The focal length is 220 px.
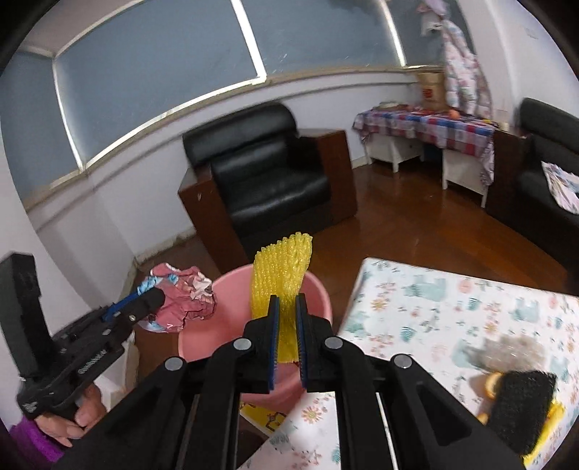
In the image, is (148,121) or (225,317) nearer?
(225,317)

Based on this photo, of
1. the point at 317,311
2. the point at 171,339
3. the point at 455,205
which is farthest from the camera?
the point at 455,205

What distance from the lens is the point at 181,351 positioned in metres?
0.257

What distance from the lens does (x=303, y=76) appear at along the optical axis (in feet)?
4.482

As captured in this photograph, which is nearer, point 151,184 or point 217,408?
point 217,408

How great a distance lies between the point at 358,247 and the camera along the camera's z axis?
3.676ft

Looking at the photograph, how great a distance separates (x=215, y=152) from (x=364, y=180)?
3.906 feet

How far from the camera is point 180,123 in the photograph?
1278 millimetres

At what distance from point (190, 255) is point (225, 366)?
5.262ft

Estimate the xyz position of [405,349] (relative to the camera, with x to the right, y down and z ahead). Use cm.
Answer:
(14.0, 12.5, 22.1)

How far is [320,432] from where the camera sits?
0.171 meters

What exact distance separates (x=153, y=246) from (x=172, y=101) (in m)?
1.205

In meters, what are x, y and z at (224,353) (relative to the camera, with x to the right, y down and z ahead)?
(-0.023, 0.039, 0.072)

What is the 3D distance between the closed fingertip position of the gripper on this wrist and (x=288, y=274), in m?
0.024

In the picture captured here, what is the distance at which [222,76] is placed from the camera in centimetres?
121.7

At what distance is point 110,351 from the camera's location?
0.095m

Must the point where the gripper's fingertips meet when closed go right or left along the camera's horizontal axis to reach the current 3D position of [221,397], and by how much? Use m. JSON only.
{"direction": "left", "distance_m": 0.020}

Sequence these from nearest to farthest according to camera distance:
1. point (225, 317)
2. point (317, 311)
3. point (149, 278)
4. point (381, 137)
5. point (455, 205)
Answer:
point (149, 278) < point (317, 311) < point (225, 317) < point (455, 205) < point (381, 137)

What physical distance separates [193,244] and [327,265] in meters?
1.098

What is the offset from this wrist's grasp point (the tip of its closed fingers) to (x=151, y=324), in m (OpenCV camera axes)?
(-0.126, 0.035, 0.037)

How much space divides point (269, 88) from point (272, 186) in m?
0.886

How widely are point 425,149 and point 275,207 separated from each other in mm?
1653

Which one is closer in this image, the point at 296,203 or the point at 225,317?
the point at 225,317

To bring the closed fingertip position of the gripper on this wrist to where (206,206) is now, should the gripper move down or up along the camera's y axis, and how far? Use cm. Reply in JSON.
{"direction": "up", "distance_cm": 21.8}

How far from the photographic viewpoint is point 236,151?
135.8cm

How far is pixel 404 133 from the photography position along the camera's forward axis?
135.8cm

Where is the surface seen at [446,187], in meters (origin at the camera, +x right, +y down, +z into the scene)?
(1.152, -0.430, 1.291)
